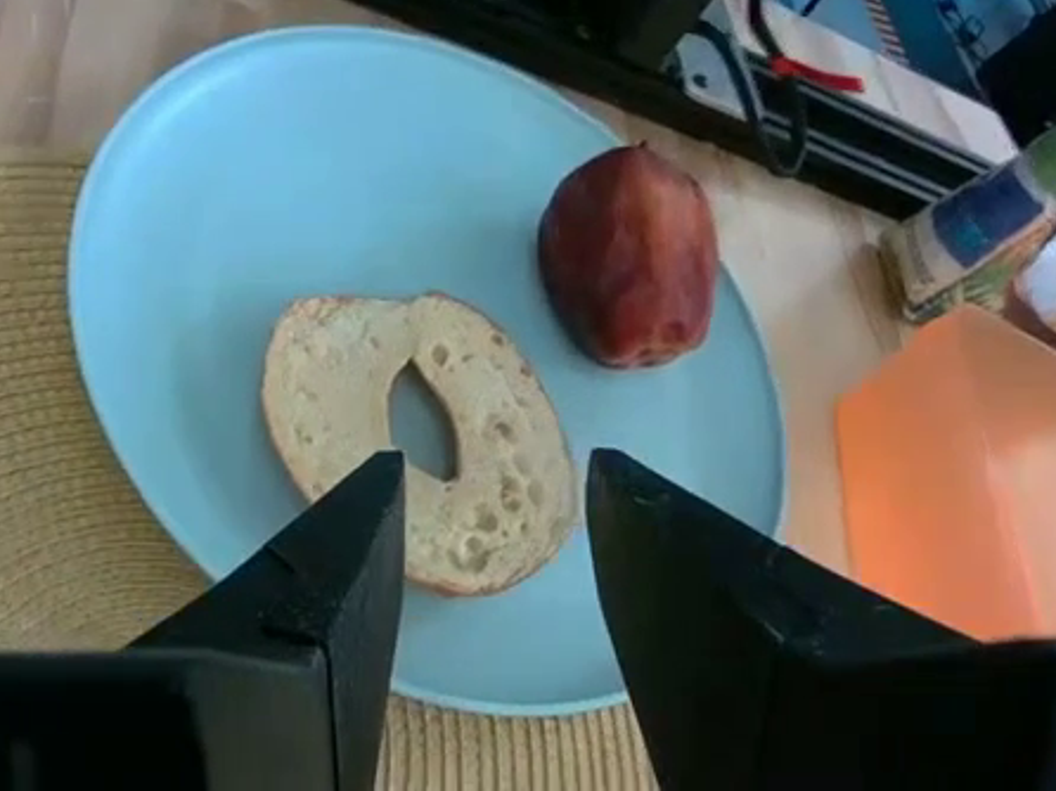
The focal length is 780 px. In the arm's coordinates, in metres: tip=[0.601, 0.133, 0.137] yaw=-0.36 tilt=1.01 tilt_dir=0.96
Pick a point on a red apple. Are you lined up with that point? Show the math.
Red apple: at (630, 252)
Where the gripper would land if lowered straight down: (313, 677)
Error right in the image: about 0.087 m
Error up in the image: about 0.137 m
Image right, in the arm's axes = (cos(yaw), sin(yaw)) = (cos(-0.36), sin(-0.36)) = (0.936, -0.352)
Image up, in the arm's axes = (-sin(yaw), cos(yaw)) = (0.352, 0.936)
Move = error right * image right + error up * image up = 0.087 * (0.936, -0.352) + 0.137 * (0.352, 0.936) = (0.130, 0.098) m
Goal = tip + move = (0.601, 0.133) + (0.130, 0.098) = (0.731, 0.231) m
Distance to move = sqrt(0.130^2 + 0.098^2) = 0.163 m
Lined up (within 0.02 m)? 0.163 >= 0.02, so no
